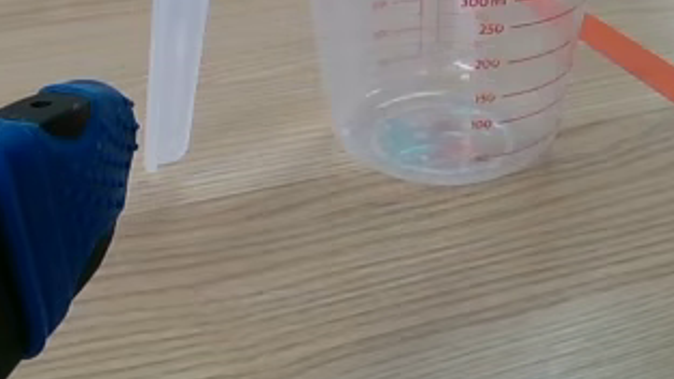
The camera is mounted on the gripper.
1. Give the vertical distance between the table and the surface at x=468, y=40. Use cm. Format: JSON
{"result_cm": 5.3}
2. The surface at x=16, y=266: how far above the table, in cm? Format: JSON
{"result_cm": 8.5}
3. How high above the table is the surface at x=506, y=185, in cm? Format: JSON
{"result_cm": 0.0}
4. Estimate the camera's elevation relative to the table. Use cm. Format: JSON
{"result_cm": 14.6}
